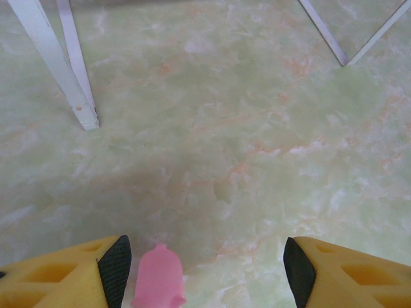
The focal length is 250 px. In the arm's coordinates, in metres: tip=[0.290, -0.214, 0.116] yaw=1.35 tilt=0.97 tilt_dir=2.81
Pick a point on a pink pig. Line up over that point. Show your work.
Pink pig: pixel (158, 278)
Where the gripper would land: (185, 252)
Offset right in the picture ≈ -0.018 m
Offset up in the picture ≈ -0.016 m
Picture right, in the arm's axes = (cos(yaw), sin(yaw)) = (cos(1.35), sin(1.35)) = (0.219, 0.976)
Picture up, in the arm's axes = (-sin(yaw), cos(yaw)) = (-0.976, 0.219)
Move = offset right × picture right + offset up × picture up = -0.018 × (0.219, 0.976) + (-0.016) × (-0.976, 0.219) = (0.012, -0.021) m
Target = tip + move = (0.290, -0.214) + (0.012, -0.021) = (0.302, -0.235) m
Length of the move = √(0.012² + (-0.021)²) = 0.024 m
Lined up before the move (within 0.02 m)? 0.024 ≥ 0.02, so no
